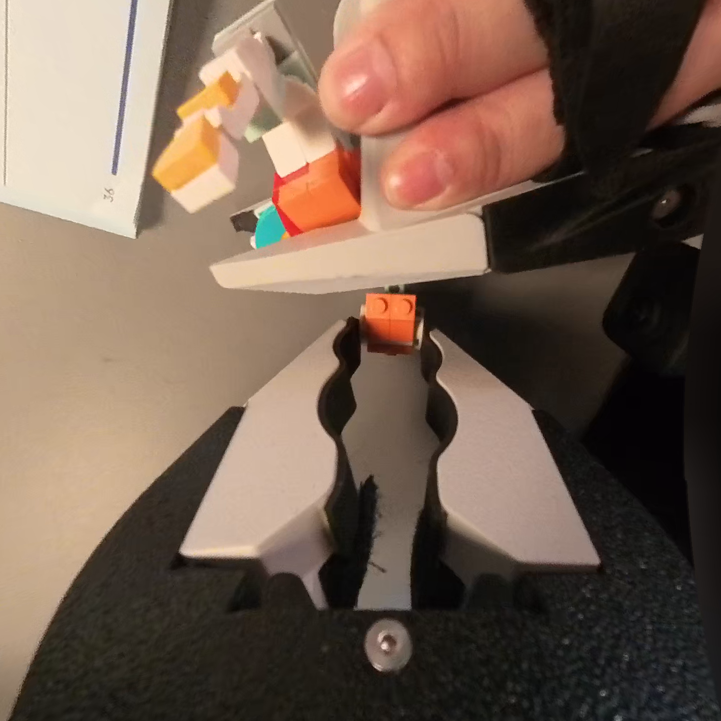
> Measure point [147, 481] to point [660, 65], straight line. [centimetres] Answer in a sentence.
The real-world distance between point [147, 481] and point [660, 65] is approximately 19.6 cm.
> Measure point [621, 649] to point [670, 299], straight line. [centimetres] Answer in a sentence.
The real-world distance between point [621, 649] and point [670, 299] is approximately 13.6 cm.
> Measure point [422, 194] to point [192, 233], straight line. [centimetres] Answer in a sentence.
The real-world distance between point [422, 194] and point [192, 233] is approximately 8.9 cm.
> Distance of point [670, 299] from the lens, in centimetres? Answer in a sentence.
From the lens, point [670, 299] is about 14.0 cm away.
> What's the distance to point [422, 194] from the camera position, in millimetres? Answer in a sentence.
Along the camera's viewing axis, point [422, 194] is 80 mm out.
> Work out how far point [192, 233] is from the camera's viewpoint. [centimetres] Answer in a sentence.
The depth of point [192, 233] is 13.7 cm.
